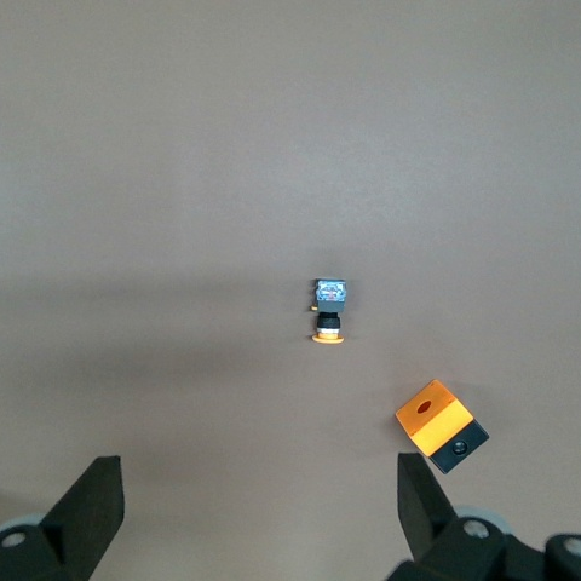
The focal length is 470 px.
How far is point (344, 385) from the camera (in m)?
0.609
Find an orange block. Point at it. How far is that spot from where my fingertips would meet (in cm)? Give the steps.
Where the fingertips would meet: at (260, 463), depth: about 16.4 cm
Orange block: at (435, 414), depth: about 54.8 cm
Forward = object depth - fingertip depth = 54.8 - 16.4 = 38.4 cm
Right of the fingertips: about 18.0 cm
Down from the fingertips: about 8.3 cm
Distance = sqrt(forward^2 + right^2 + down^2) = sqrt(38.4^2 + 18.0^2 + 8.3^2) = 43.2 cm
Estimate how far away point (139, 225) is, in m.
0.569
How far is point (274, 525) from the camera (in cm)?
63.7
